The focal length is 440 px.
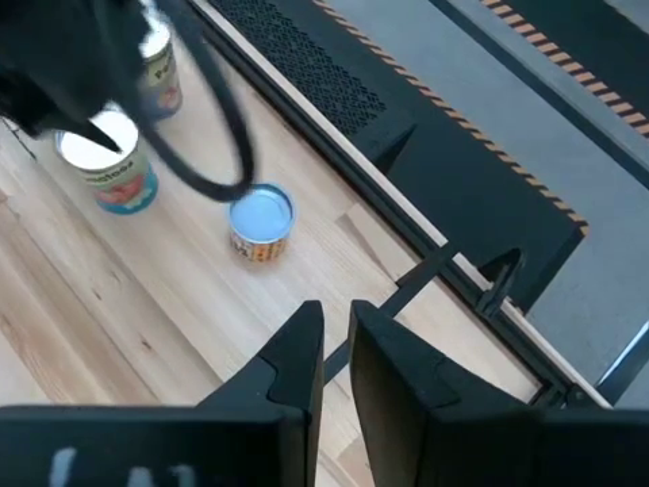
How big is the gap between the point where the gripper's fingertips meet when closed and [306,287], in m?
0.350

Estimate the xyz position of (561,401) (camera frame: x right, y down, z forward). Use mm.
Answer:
(257, 171, 489)

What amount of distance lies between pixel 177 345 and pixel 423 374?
42.9cm

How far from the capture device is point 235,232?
0.407 metres

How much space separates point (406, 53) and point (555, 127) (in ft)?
2.136

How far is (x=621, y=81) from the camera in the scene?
1.914 m

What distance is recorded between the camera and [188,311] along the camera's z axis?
427 millimetres

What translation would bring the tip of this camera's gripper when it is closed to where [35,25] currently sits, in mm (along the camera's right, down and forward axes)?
(-138, -121, 85)

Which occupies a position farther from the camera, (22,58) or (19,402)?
(19,402)

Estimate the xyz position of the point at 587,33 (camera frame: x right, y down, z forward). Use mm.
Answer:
(1147, -920, 1985)

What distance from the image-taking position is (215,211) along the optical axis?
1.537 ft

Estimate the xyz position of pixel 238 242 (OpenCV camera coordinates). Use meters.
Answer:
(-0.085, -0.001, 0.427)

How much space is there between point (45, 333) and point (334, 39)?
0.857 metres

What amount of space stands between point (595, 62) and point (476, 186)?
3.004 feet

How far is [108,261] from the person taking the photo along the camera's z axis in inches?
18.44

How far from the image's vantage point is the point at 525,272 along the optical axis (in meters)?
1.489

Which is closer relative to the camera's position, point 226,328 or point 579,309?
point 226,328

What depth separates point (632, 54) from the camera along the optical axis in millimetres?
1981

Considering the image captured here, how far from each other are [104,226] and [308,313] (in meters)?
0.414

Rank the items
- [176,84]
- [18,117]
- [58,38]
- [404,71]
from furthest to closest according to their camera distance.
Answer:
1. [404,71]
2. [176,84]
3. [18,117]
4. [58,38]

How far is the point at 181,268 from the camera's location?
1.445 feet

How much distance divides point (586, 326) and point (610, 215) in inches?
17.87

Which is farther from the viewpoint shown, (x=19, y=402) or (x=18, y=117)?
(x=19, y=402)

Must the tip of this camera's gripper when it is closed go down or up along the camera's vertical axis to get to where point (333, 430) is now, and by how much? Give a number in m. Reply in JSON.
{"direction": "down", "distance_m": 0.175}

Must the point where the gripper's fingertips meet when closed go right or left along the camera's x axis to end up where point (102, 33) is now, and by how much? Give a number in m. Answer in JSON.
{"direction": "left", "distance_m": 0.104}

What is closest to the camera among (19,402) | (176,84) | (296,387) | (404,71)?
(296,387)

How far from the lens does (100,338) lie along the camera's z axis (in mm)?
441
